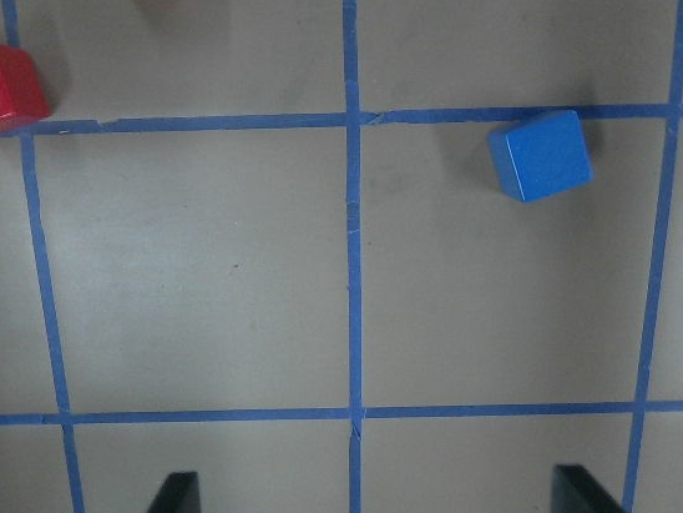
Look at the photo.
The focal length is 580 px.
the surface at <274, 205> distance from viewpoint ... 447 mm
the surface at <516, 129> camera depth ... 394 mm
the surface at <625, 56> distance from viewpoint ... 428 mm
the surface at <511, 427> camera depth ... 492 mm
the surface at <409, 80> distance to camera ... 429 mm
